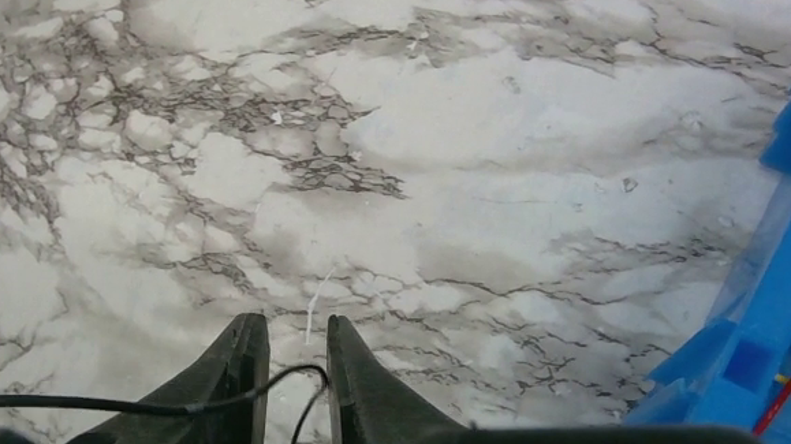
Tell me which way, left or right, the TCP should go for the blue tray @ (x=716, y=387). right
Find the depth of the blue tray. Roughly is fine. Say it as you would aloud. thirteen centimetres
